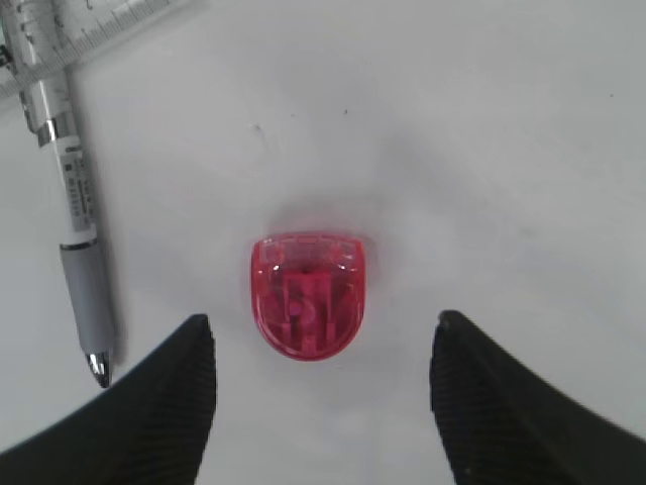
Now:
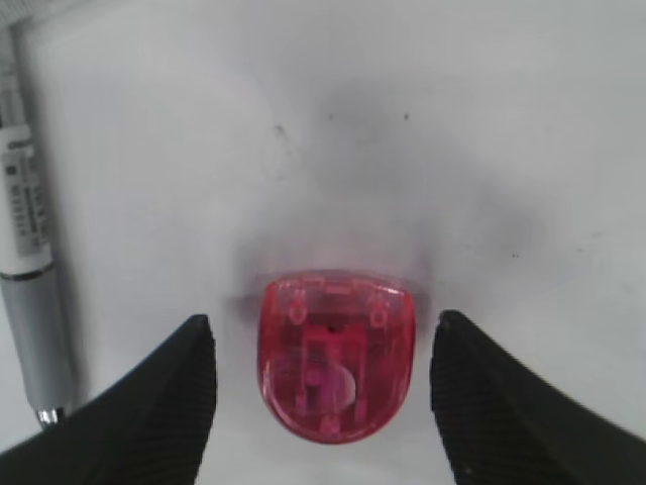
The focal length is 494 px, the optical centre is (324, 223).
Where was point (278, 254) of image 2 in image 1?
[263, 221]
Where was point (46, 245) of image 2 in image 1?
[93, 223]
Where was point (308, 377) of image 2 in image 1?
[290, 309]
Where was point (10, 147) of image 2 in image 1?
[67, 150]
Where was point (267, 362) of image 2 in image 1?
[258, 299]
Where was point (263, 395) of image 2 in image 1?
[257, 322]
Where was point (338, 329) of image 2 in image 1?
[310, 271]
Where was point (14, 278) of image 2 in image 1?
[71, 247]
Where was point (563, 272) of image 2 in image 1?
[477, 222]
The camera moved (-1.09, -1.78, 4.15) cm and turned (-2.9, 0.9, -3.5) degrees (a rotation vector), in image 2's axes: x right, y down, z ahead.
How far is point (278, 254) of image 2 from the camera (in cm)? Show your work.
In image 1: (263, 221)
Lens distortion: small
Corrected for the turn = (263, 221) rotated by (2.9, -0.9, 3.5) degrees = (256, 192)
Parallax in y = 192 - 254 = -62 px
Pixels from centre = 192 - 223 = -31 px
Depth = (focal length × move down - pixels from centre × move ahead) / parallax = (494 × (-1.78) - (-31) × 4.15) / (-62) = (-879.32 - (-128.65)) / (-62) = -750.67 / (-62) = 12.1 cm
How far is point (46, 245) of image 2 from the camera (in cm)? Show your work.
In image 1: (93, 223)
Lens distortion: small
Corrected for the turn = (93, 223) rotated by (2.9, -0.9, 3.5) degrees = (84, 183)
Parallax in y = 183 - 245 = -62 px
Pixels from centre = 183 - 223 = -40 px
Depth = (focal length × move down - pixels from centre × move ahead) / parallax = (494 × (-1.78) - (-40) × 4.15) / (-62) = (-879.32 - (-166)) / (-62) = -713.32 / (-62) = 11.5 cm
